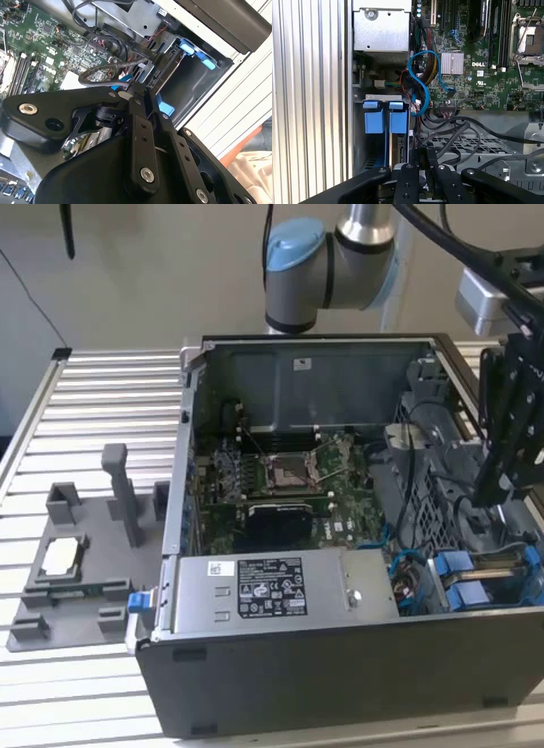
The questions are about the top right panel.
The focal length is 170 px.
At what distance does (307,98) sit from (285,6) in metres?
0.191

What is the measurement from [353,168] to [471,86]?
261 millimetres

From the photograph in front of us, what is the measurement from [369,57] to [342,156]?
0.829 feet

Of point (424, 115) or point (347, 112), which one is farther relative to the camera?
point (424, 115)

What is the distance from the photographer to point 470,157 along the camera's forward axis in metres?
0.269

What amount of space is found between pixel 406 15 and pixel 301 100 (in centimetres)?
30.2

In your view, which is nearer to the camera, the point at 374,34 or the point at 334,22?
the point at 374,34

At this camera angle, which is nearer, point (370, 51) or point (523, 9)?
point (370, 51)

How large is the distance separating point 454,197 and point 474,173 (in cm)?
3.0

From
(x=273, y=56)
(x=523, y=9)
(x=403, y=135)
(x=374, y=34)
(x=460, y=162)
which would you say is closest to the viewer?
(x=374, y=34)

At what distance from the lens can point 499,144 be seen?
31.9 cm

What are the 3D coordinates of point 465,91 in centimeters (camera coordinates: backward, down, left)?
(-34.0, -2.4, -11.6)

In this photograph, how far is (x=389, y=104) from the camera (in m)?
0.217

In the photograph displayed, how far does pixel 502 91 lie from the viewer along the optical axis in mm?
340

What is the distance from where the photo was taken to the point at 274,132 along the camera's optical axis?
36.8 cm

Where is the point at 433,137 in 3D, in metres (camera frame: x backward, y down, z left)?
(-0.335, 0.068, -0.049)

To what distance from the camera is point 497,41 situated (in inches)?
12.18

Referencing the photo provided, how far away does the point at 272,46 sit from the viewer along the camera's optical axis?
34.8cm

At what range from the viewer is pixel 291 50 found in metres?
0.350

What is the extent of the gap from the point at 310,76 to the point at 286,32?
0.099 meters

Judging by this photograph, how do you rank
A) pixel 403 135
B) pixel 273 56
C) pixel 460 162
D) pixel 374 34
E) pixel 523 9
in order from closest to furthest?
1. pixel 374 34
2. pixel 403 135
3. pixel 460 162
4. pixel 523 9
5. pixel 273 56

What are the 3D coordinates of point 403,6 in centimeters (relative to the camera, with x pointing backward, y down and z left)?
(-18.5, -10.8, 0.5)

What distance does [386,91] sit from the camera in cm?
28.0
